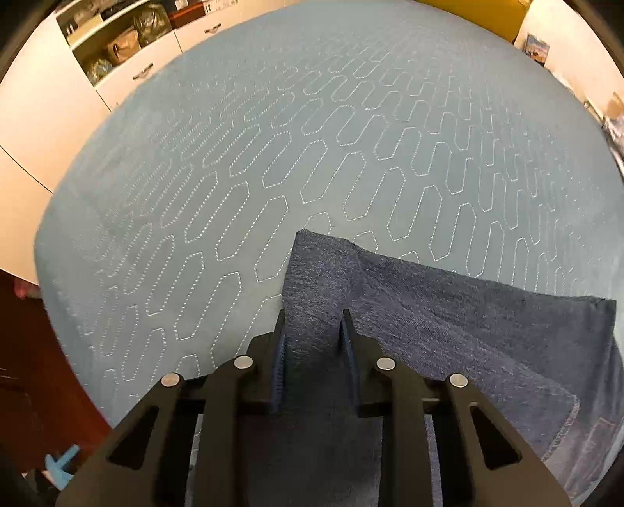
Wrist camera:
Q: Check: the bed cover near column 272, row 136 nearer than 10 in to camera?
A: Yes.
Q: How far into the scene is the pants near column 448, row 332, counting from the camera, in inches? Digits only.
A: 5.4
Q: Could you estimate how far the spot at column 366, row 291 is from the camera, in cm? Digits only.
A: 15.3
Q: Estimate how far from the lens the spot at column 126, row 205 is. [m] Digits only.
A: 0.196
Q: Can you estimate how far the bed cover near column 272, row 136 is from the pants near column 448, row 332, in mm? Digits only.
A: 225
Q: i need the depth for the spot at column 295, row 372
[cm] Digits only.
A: 12.5
